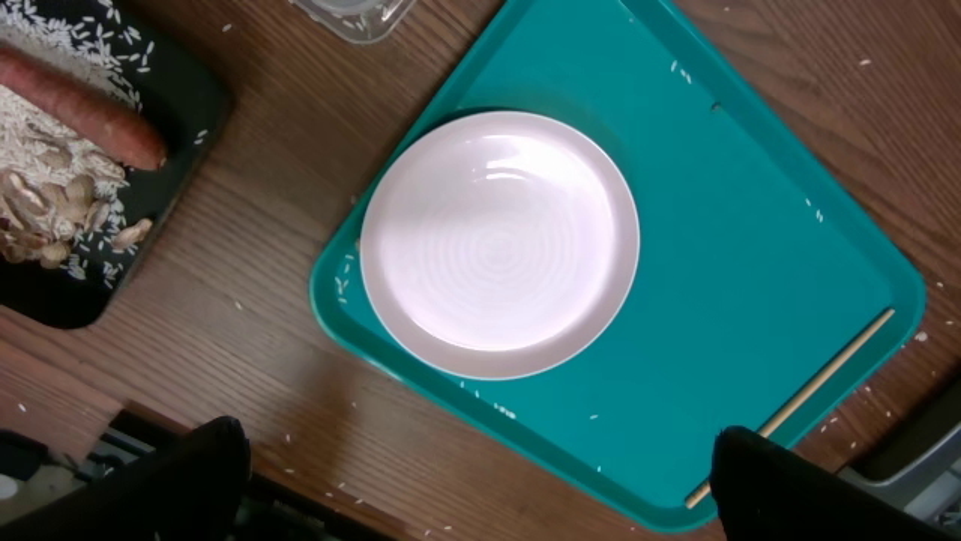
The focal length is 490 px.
Prompt: Does the white dish fit in 30 centimetres of space side to side? Return a boolean.
Response: True

Prompt: Which has the larger distance to the camera, the carrot or the tray seen at <772, 271>? Answer in a sentence.
Response: Of the carrot and the tray seen at <772, 271>, the more remote from the camera is the tray.

Prompt: Not the pixel distance, the real one: how far is the white dish seen at <502, 233> from the carrot seen at <105, 122>? Answer in a sentence.
Response: distance from the white dish seen at <502, 233> to the carrot seen at <105, 122> is roughly 23.6 centimetres

